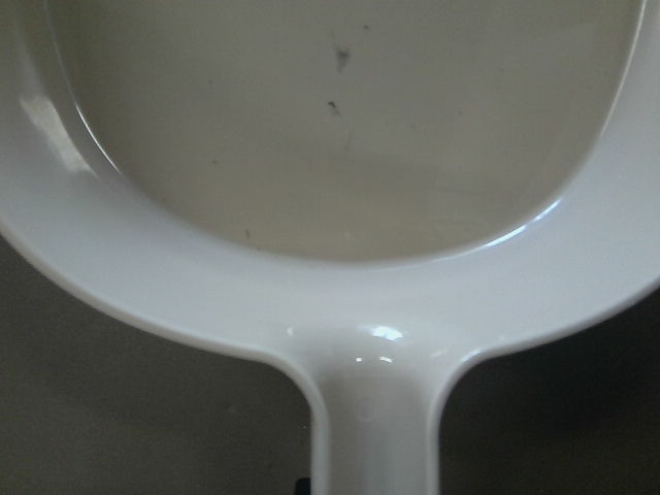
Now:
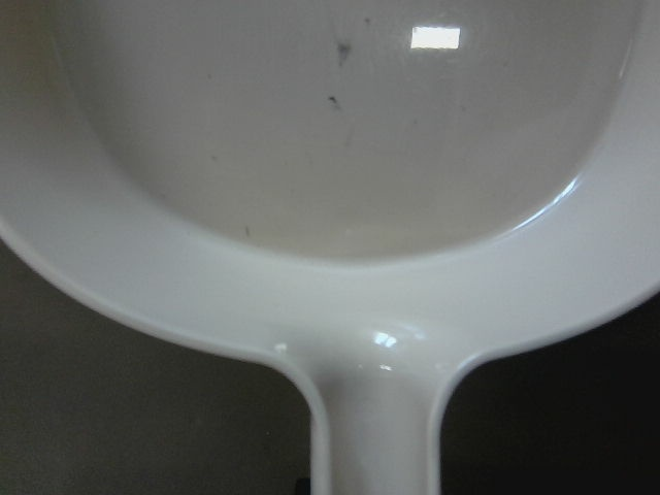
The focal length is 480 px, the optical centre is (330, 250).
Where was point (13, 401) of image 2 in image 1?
[50, 364]
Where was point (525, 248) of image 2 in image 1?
[564, 218]
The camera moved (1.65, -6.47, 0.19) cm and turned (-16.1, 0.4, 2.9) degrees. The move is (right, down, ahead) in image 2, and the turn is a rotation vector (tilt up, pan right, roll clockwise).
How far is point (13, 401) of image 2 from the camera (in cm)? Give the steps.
Match in image 1: (50, 364)
Lens distortion: small
Without the rotation = (50, 364) rotated by (16.1, -0.4, -2.9) degrees = (57, 241)
Shift in y = 241 - 401 = -160 px
Pixels from centre = 241 - 250 = -9 px
Depth = (focal length × move down - pixels from centre × move ahead) / shift = (480 × (-6.47) - (-9) × 0.19) / (-160) = (-3105.6 - (-1.71)) / (-160) = -3103.89 / (-160) = 19.4 cm
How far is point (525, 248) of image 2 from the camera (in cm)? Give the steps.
Match in image 1: (564, 218)
Lens distortion: small
Without the rotation = (564, 218) rotated by (16.1, -0.4, -2.9) degrees = (569, 64)
Shift in y = 64 - 248 = -184 px
Pixels from centre = 64 - 250 = -186 px
Depth = (focal length × move down - pixels from centre × move ahead) / shift = (480 × (-6.47) - (-186) × 0.19) / (-184) = (-3105.6 - (-35.34)) / (-184) = -3070.26 / (-184) = 16.7 cm
